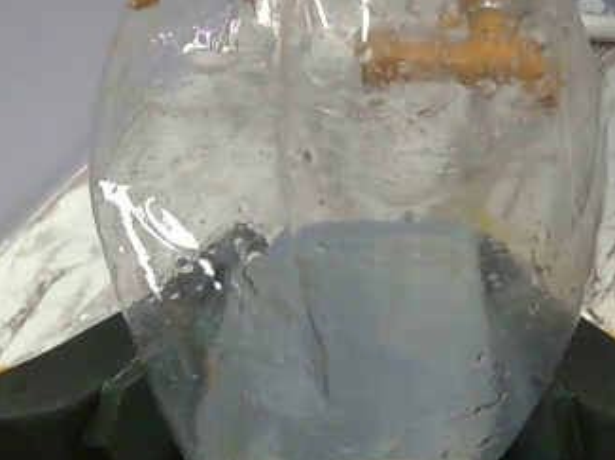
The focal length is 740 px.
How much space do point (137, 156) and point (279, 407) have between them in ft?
0.103

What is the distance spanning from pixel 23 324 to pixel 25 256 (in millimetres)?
79

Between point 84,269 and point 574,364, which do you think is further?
point 84,269

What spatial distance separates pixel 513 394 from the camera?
79mm

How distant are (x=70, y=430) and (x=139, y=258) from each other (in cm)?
2.0

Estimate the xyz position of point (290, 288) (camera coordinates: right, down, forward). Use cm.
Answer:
(-0.2, 0.6, 7.8)

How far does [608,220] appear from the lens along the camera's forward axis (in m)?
0.602

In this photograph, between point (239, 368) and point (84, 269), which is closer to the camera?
point (239, 368)

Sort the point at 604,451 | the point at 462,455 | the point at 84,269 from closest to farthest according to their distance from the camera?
the point at 604,451
the point at 462,455
the point at 84,269

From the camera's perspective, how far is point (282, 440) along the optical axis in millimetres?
82

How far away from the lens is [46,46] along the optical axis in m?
0.734

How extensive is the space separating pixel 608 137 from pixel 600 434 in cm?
64.9

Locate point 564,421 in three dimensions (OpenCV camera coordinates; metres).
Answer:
(0.025, 0.018, 0.070)

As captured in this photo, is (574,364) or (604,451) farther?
(574,364)

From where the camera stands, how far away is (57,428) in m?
0.069

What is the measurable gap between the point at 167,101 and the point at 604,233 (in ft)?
1.890

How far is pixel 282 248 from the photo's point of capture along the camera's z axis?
77 mm

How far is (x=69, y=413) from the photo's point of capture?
2.84 inches

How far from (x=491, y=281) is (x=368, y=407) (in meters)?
0.018

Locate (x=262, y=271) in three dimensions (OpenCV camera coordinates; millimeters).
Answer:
(-4, 4, 78)

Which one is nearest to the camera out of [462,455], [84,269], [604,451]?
[604,451]

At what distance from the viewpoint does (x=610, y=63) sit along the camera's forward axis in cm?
70.6

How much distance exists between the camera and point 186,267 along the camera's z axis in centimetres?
8.1
